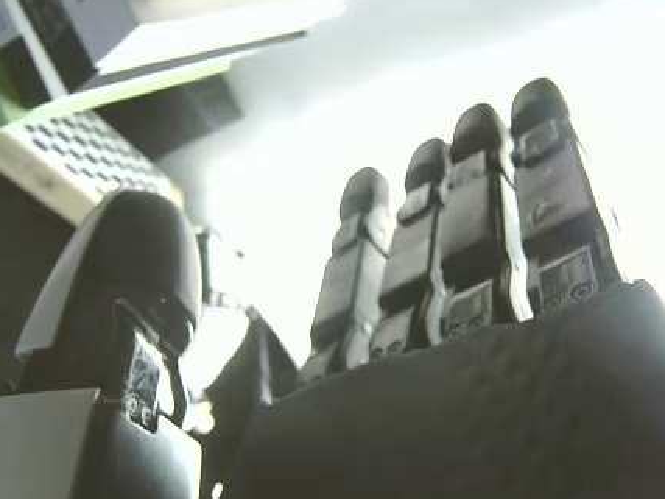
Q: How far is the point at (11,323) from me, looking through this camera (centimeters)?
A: Approx. 82.0 centimeters.
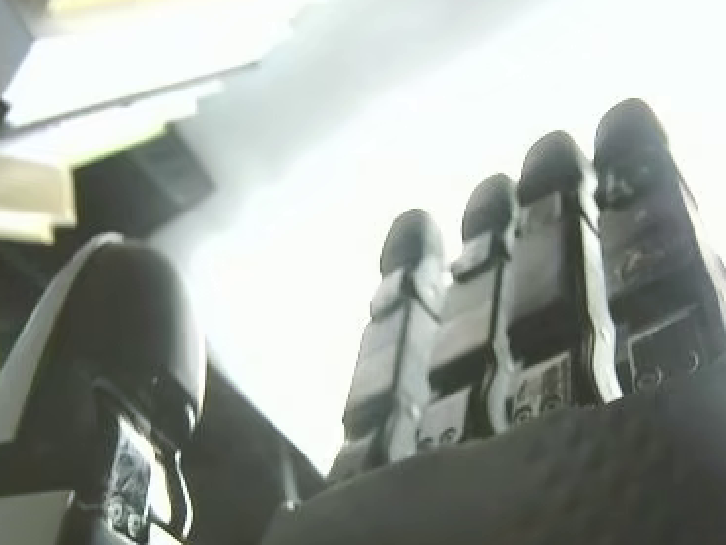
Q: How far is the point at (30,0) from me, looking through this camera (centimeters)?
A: Approx. 23.4 centimeters.
